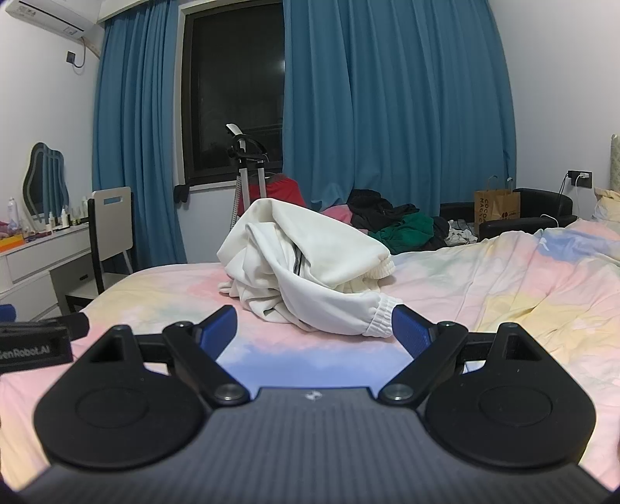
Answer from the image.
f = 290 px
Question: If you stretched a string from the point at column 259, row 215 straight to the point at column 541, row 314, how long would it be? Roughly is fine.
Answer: 0.6 m

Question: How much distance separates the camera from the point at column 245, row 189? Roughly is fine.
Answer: 1.3 m

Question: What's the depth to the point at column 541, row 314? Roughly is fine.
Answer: 0.4 m

